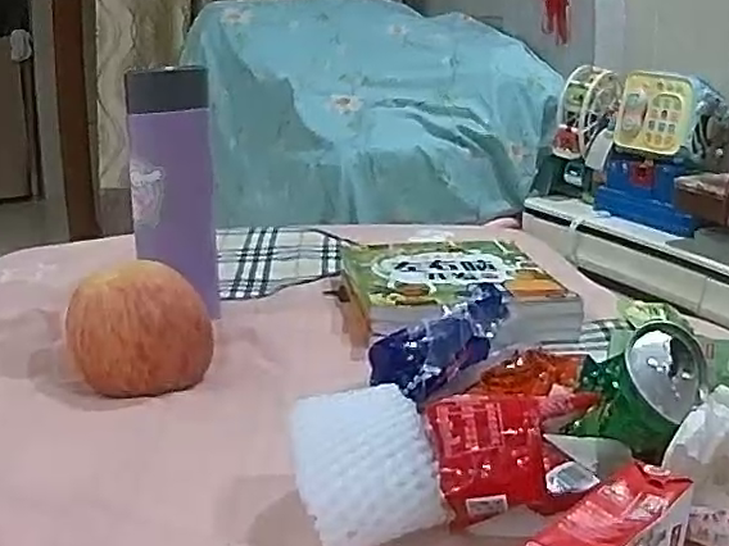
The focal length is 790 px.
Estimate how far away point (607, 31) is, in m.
1.887
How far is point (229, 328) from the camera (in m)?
0.576
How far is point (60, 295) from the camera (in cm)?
65.5
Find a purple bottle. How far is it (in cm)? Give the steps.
Pixel: (163, 100)
Edges: (132, 196), (213, 192)
Size in pixels = √((213 − 132)² + (196 − 192)²) = 81 px
Real size ≈ 6.0 cm
Distance from the camera = focal length × real size / size in pixels = 790 × 6.0 / 81 = 58.5 cm
